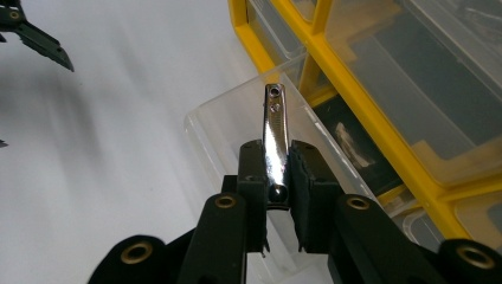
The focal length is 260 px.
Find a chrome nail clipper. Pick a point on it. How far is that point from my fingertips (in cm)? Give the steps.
Where the fingertips would meet: pixel (270, 156), depth ~ 11.2 cm
Chrome nail clipper: pixel (276, 139), depth ~ 9.2 cm
Ahead = object depth - fingertip depth = 9.2 - 11.2 = -2.0 cm
Right of the fingertips ~ 0.0 cm
Down from the fingertips ~ -0.8 cm
Distance = sqrt(ahead**2 + right**2 + down**2) = sqrt((-2.0)**2 + 0.0**2 + (-0.8)**2) = 2.2 cm
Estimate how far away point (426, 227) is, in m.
0.14
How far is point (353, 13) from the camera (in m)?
0.14
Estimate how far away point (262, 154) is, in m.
0.09
